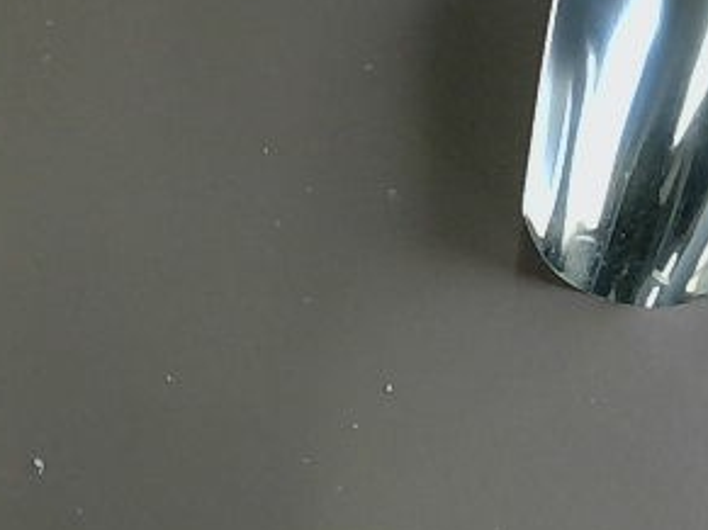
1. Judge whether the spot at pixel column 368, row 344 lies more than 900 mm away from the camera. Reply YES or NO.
NO
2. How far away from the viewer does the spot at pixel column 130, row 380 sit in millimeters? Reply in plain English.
The estimated depth of the spot at pixel column 130, row 380 from the camera is 368 mm.
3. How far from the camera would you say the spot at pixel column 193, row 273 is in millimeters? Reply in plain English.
The picture puts the spot at pixel column 193, row 273 at a depth of 371 mm.
